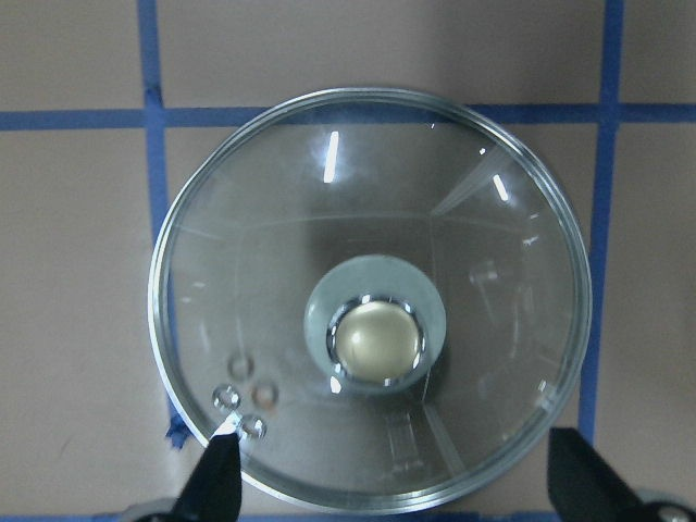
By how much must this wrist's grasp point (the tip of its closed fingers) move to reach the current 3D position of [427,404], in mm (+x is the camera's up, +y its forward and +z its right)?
(-25, 134, 33)

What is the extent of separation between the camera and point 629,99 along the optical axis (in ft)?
0.871

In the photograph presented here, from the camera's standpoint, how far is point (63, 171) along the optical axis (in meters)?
0.274

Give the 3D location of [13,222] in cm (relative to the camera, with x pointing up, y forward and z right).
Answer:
(2.3, 27.9, -18.7)

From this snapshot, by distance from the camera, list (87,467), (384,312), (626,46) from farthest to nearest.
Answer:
(87,467) > (626,46) > (384,312)

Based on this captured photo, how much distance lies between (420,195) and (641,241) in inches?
4.96

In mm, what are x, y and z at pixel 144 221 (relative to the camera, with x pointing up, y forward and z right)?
(23, 279, -114)

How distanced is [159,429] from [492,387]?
197 mm

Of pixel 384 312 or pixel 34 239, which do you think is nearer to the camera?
pixel 384 312

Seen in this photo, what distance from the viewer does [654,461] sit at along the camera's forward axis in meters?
0.301

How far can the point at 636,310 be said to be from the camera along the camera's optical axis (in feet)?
0.939

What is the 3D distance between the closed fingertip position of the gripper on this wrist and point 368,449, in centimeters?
14.9

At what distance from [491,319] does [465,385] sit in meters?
0.042

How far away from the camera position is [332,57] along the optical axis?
0.263m

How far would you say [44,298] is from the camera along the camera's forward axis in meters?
0.286

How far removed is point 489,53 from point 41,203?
0.835 feet

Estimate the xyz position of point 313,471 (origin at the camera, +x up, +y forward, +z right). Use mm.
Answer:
(-125, 303, -22)

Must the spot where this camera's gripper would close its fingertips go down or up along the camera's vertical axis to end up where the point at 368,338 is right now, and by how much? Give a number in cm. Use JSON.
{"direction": "up", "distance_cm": 2.4}

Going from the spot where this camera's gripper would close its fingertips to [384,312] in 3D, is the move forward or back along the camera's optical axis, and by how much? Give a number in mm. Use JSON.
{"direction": "forward", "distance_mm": 58}

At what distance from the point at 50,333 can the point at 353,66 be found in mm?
227

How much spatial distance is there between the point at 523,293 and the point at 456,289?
0.125 feet

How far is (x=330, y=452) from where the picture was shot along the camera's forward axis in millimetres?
301

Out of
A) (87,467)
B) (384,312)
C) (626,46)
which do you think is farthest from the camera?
(87,467)

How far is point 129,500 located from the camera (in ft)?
1.006

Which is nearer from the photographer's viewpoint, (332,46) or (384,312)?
(384,312)

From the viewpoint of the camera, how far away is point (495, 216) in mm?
277

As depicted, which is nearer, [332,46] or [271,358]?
[332,46]
